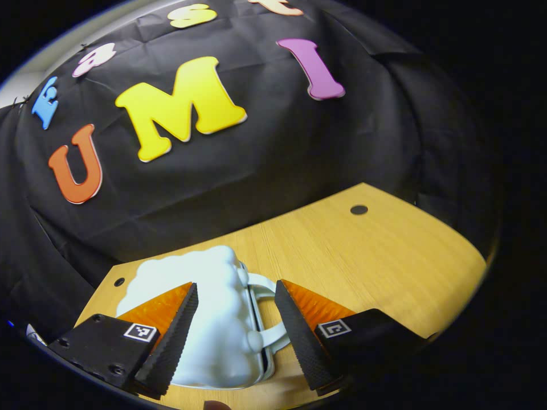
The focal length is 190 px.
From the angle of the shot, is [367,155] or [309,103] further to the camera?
[367,155]

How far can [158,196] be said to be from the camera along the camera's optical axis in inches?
18.00

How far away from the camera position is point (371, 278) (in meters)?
0.28

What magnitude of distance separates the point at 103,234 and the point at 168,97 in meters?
0.59

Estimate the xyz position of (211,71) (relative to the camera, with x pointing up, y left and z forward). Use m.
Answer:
(0.446, 0.150, 0.364)

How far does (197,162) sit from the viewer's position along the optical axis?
45.6cm

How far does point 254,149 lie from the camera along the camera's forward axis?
485 millimetres

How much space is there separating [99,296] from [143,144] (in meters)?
0.61

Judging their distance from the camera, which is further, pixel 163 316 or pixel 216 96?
pixel 216 96

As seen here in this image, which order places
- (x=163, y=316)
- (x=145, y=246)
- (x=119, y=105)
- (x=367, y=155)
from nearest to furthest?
(x=163, y=316) → (x=119, y=105) → (x=145, y=246) → (x=367, y=155)

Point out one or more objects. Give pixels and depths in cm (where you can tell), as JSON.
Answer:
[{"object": "light wooden table", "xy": [375, 256], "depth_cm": 32.9}, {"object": "black cloth wall", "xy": [239, 171], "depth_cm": 49.6}, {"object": "pale blue suitcase", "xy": [216, 307]}]

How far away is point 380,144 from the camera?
22.71 inches

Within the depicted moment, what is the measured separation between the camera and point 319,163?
0.55m

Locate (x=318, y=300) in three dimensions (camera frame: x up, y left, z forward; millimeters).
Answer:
(-75, -35, 108)

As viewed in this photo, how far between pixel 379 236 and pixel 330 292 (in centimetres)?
20.0

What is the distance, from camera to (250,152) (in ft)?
1.59

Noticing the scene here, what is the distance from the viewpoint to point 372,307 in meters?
0.23

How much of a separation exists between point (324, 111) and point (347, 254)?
1.533 ft
